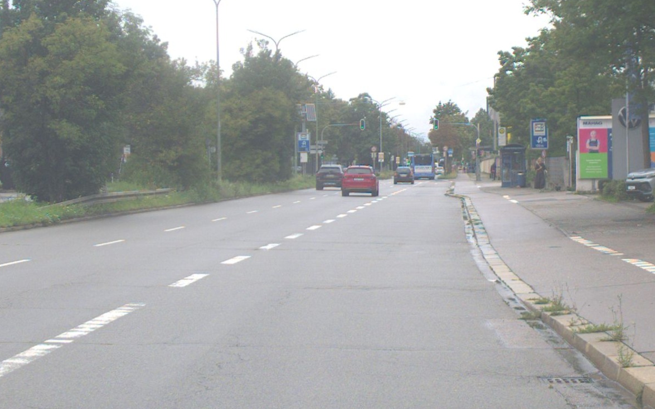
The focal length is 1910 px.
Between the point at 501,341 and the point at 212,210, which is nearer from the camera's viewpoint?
the point at 501,341

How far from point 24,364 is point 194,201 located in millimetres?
55931

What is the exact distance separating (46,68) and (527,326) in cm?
3675

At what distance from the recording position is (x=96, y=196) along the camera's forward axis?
56655 mm

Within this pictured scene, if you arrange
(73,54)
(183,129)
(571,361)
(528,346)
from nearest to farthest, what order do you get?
1. (571,361)
2. (528,346)
3. (73,54)
4. (183,129)

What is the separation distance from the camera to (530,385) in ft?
49.8

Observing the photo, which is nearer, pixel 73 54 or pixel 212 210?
pixel 73 54

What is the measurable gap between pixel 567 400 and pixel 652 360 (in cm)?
150

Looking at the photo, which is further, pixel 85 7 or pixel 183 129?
pixel 183 129

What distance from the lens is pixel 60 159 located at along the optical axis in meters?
54.3

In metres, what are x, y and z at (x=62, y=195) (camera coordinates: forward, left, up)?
(55.57, 7.74, 0.25)

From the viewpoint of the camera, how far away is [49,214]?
175 ft

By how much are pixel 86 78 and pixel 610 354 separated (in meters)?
36.7

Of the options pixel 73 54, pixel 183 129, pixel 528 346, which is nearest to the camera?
pixel 528 346

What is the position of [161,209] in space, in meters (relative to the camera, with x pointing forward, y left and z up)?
(64.79, 5.64, -0.17)

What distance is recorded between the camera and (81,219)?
5035cm

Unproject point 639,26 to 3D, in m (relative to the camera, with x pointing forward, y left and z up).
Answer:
(45.44, -7.40, 4.20)

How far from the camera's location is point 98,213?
53911 mm

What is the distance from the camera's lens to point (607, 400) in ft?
48.7

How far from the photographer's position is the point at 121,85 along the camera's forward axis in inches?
2183

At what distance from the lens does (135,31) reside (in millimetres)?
55900

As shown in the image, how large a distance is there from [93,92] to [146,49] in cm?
396

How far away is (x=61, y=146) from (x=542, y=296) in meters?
30.0
